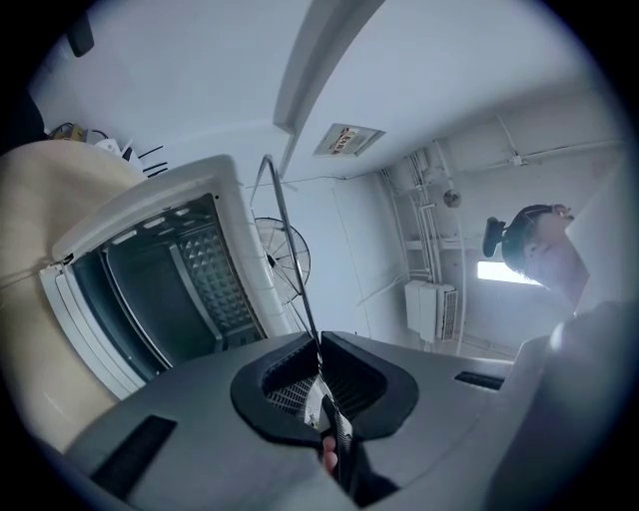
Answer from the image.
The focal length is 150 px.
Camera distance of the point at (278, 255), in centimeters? 129.1 cm.
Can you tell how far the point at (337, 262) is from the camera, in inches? 77.6 in.
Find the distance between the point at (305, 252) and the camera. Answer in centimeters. 135.0 cm.
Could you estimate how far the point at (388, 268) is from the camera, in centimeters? 230.2 cm.
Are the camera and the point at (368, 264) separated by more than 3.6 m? No.
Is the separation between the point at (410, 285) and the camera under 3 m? Yes.
